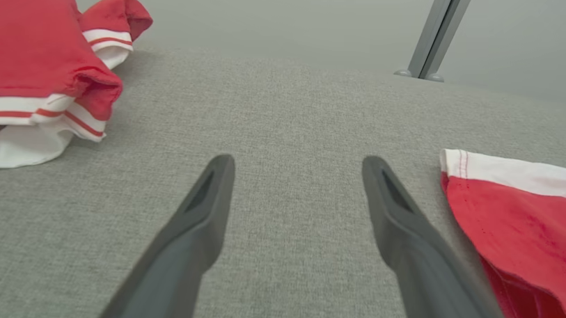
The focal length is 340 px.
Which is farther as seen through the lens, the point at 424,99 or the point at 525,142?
the point at 424,99

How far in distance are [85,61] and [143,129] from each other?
0.06 m

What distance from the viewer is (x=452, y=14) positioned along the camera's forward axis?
1.962ft

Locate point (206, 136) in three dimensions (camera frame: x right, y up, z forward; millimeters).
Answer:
(-55, 17, 251)

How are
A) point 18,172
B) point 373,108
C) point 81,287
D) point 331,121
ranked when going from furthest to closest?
point 373,108 > point 331,121 > point 18,172 > point 81,287

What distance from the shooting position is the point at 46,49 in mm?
212

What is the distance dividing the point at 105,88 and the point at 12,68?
0.202 feet

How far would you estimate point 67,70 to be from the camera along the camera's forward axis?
202mm

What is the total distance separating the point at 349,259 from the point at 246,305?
2.34 inches

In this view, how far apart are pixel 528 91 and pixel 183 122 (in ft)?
2.40

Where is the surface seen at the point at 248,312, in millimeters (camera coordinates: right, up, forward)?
(-16, -72, 164)

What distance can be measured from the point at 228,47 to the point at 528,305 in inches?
25.12

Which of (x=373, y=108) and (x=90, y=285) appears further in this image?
(x=373, y=108)

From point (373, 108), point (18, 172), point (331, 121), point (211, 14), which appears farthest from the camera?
point (211, 14)

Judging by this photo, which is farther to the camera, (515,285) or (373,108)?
(373,108)

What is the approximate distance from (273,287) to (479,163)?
0.534 feet

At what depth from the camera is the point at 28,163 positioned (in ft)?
0.71

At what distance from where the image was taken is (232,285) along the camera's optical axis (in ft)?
0.56

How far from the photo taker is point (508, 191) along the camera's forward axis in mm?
211

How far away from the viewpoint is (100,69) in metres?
0.20

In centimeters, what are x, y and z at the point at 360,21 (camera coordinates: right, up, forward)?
(14.5, 25.7, 61.2)

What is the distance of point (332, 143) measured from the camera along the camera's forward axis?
258mm

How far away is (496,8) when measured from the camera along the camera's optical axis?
0.58 metres
